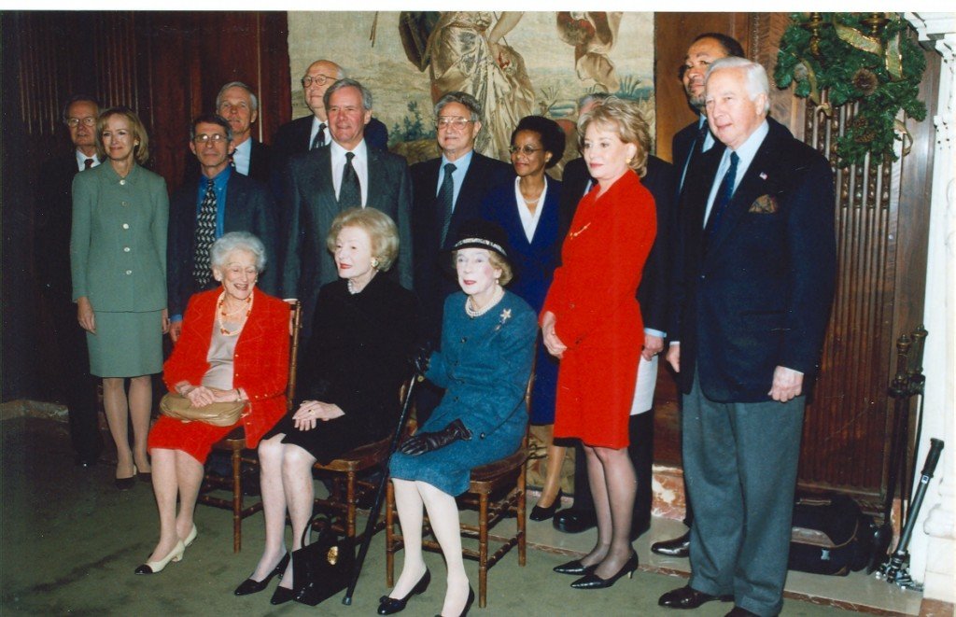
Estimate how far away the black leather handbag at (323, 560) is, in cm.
351.4
